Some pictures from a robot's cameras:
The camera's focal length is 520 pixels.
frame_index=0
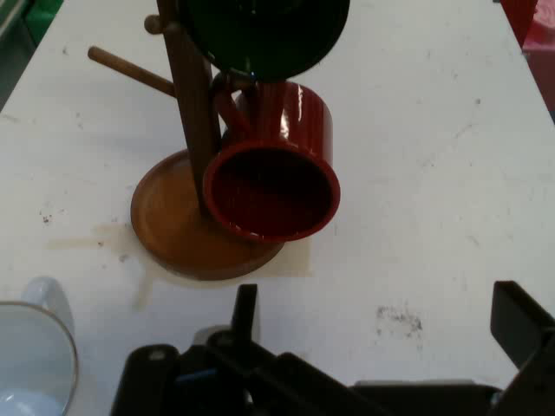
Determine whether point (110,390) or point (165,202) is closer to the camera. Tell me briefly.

Point (110,390), by the look of it.

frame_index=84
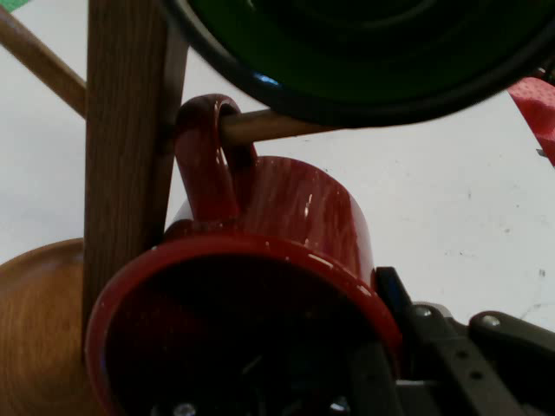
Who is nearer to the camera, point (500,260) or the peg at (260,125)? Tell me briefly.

The peg at (260,125) sits closer.

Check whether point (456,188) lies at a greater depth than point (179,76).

Yes.

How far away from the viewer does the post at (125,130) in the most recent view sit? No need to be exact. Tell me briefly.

Approximately 6 inches.

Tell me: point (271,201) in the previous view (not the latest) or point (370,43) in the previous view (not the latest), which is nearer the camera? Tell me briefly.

Point (271,201) in the previous view (not the latest), by the look of it.

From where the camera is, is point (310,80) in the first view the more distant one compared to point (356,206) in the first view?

Yes.

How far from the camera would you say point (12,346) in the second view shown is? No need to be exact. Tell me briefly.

Point (12,346) in the second view shown sits about 9 inches away.

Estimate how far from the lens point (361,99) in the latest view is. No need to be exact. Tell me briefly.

4 inches or so.

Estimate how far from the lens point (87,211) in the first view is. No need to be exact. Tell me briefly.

Looks like 19 inches.

